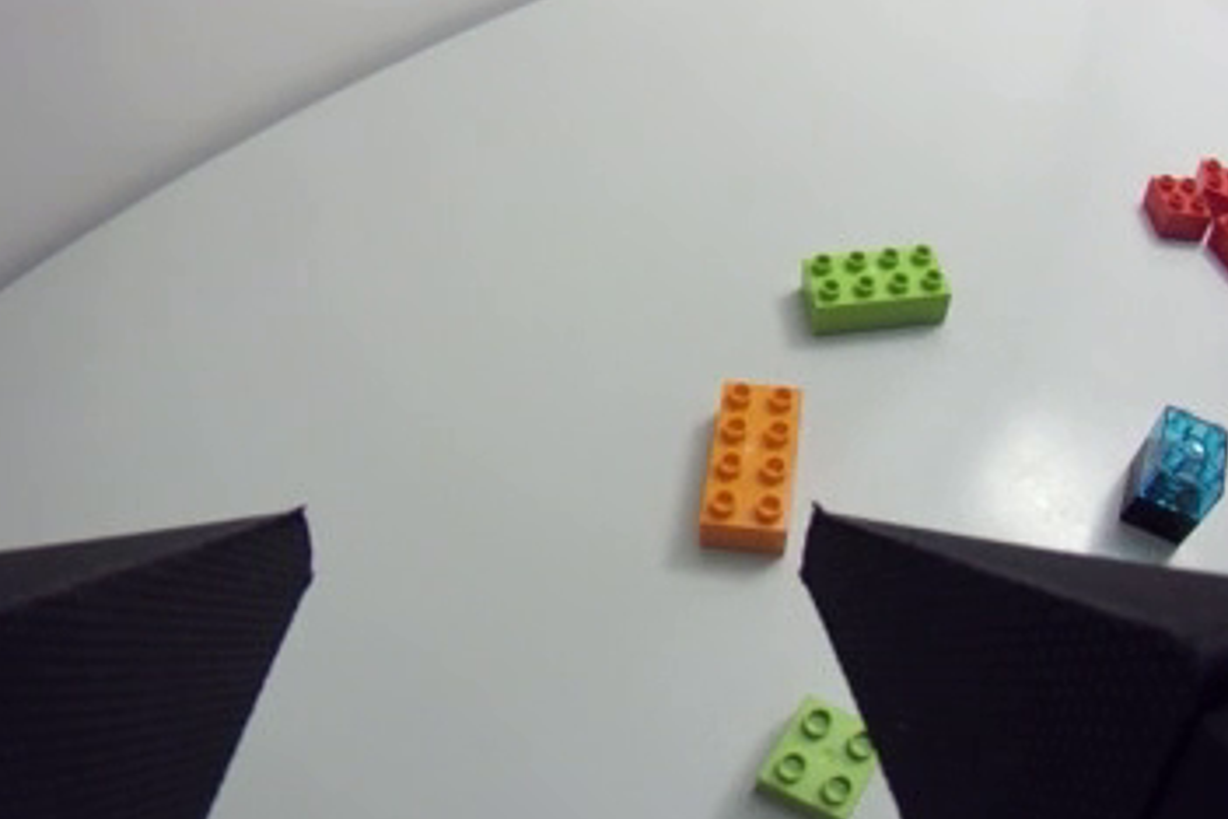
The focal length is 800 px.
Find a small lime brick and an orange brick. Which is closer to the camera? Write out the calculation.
Small lime brick: at (809, 764), depth ≈ 19.9 cm
Orange brick: at (750, 470), depth ≈ 27.6 cm
Depths: 19.9 < 27.6
Closer: small lime brick
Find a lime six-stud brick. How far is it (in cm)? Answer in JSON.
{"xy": [872, 285], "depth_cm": 32.1}
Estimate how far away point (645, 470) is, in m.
0.306
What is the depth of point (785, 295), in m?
0.355
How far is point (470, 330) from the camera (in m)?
0.374
